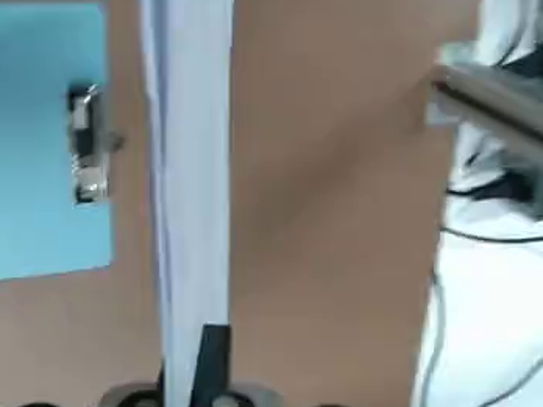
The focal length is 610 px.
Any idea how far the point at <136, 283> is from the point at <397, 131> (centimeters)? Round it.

27

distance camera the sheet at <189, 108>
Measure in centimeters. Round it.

10

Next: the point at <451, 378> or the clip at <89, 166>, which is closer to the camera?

clip at <89, 166>

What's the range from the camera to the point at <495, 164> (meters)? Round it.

0.60

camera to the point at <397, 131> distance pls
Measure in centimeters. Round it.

55

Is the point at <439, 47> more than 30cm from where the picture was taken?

Yes

